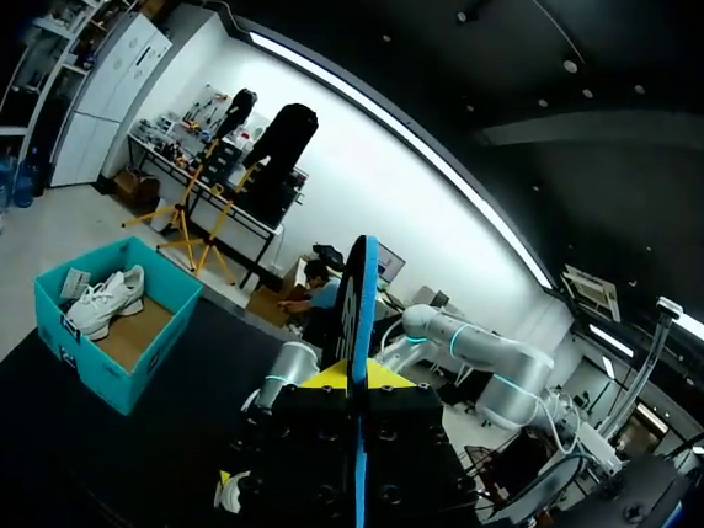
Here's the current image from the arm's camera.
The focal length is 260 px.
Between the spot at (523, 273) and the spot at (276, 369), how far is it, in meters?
4.729 meters
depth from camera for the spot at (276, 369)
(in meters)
0.529 meters
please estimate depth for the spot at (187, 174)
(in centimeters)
225.6 centimeters
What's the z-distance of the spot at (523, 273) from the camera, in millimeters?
3956 millimeters
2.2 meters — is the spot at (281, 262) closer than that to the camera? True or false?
false
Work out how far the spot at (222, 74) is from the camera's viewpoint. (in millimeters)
2422 millimeters
